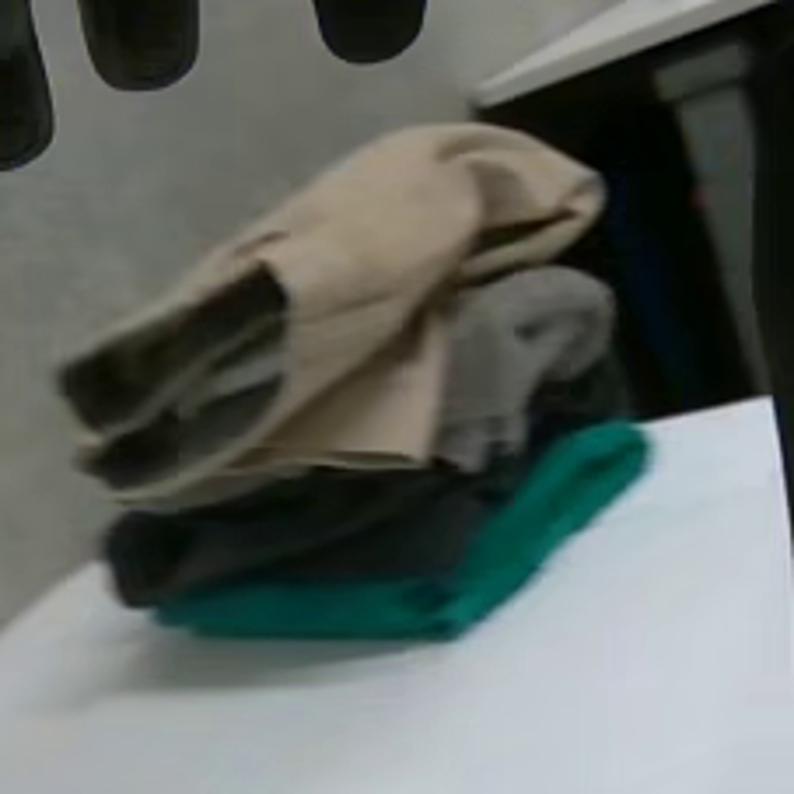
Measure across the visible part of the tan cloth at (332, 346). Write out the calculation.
True size ≈ 26.3 cm
Edges: (118, 496), (589, 168)
Size in the image = √((589 - 118)² + (496 - 168)²) = 574 px
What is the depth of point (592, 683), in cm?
53.6
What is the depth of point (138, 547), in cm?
69.6
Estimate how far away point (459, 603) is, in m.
0.614
